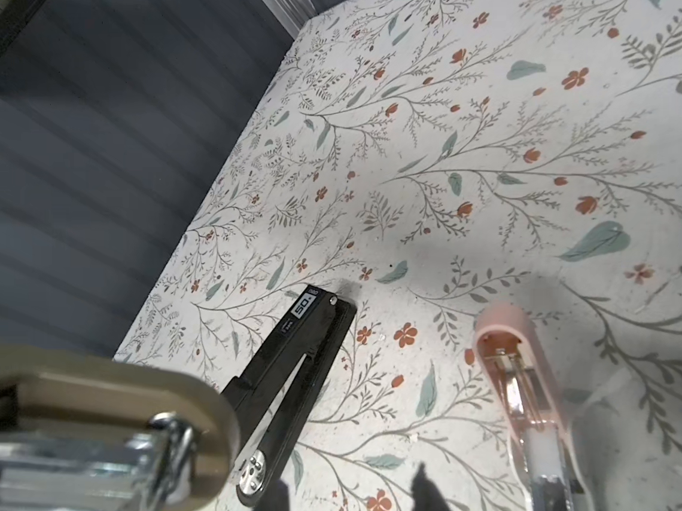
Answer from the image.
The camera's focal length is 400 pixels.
So how far away from us is point (604, 428) in this picture? Its depth is about 173 mm.
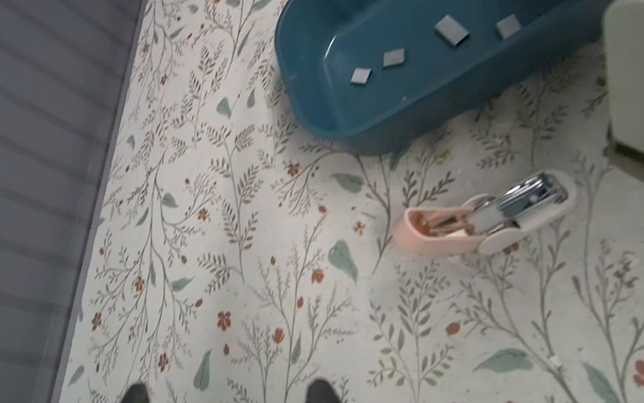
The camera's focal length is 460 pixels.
So how far away from us is point (71, 67) in this picture? Its depth is about 597 mm.
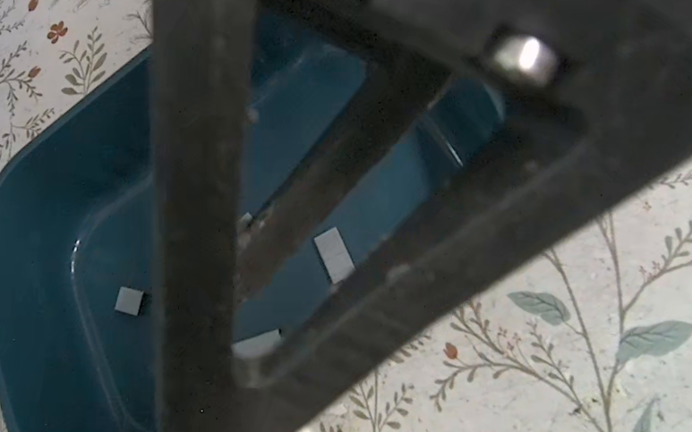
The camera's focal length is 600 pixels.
So how far away from us is point (597, 88) in this picture? Its depth is about 66 mm.
